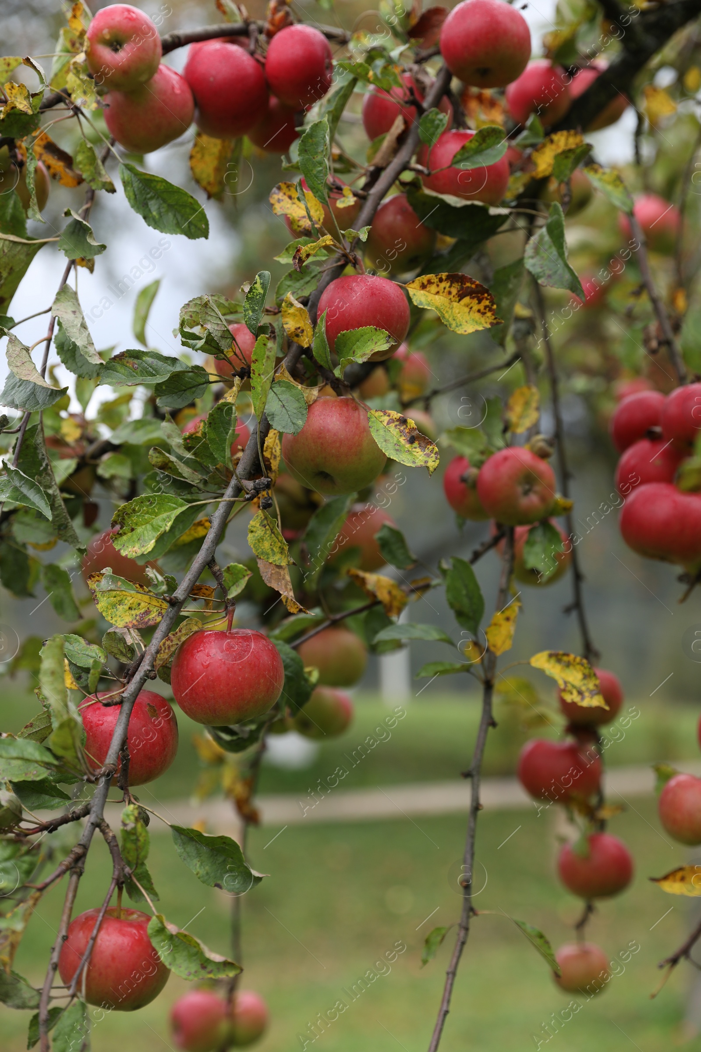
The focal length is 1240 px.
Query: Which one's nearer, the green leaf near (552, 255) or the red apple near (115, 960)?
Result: The red apple.
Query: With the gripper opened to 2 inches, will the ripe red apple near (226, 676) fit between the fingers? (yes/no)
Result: No.
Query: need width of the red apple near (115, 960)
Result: 2.5 inches.
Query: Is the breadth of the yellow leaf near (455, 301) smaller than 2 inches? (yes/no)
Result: Yes.
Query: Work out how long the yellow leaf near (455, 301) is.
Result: 2.6 inches.
